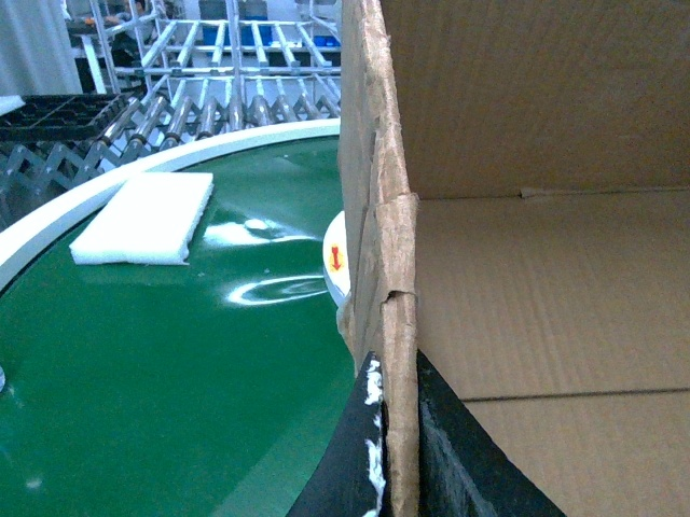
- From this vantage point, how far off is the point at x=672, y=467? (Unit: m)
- From where the picture was taken, the point at x=672, y=467 is about 0.251 m away.
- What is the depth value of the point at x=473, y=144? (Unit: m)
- The point at x=473, y=144 is at a depth of 0.291 m.
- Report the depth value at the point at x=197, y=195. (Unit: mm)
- From the viewpoint of this photo, the point at x=197, y=195 is 914 mm away.
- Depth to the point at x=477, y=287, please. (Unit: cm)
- The point at x=477, y=287 appears at a camera distance of 30.5 cm.
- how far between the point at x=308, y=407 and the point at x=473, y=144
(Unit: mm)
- The distance of the point at x=308, y=407 from the point at x=473, y=144 is about 363 mm.
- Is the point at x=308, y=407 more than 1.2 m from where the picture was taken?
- No
